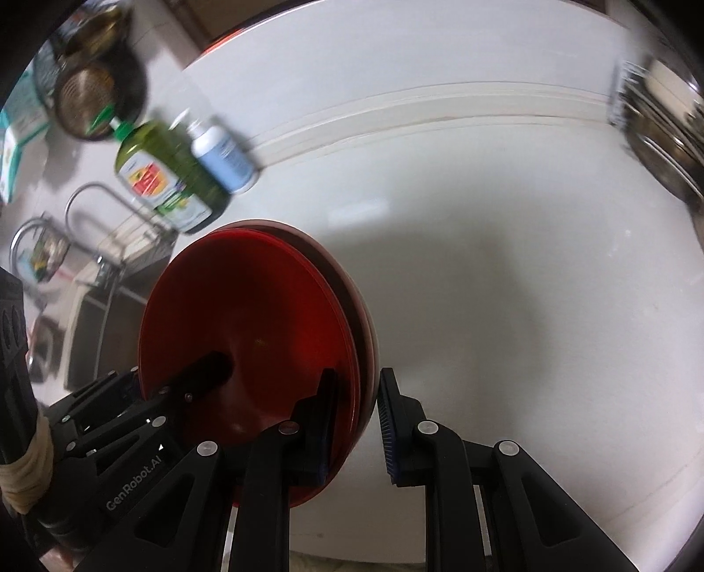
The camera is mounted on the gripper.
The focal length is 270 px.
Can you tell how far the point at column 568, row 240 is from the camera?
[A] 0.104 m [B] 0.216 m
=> [B]
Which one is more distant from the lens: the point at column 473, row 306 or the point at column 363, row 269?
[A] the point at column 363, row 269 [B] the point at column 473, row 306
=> [A]
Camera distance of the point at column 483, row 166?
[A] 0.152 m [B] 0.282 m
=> [B]
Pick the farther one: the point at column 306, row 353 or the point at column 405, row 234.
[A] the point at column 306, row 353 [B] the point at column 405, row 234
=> [B]
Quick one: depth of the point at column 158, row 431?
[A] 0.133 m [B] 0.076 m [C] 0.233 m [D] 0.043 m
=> [B]
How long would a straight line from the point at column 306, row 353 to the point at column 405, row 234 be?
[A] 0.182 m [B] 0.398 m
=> [A]
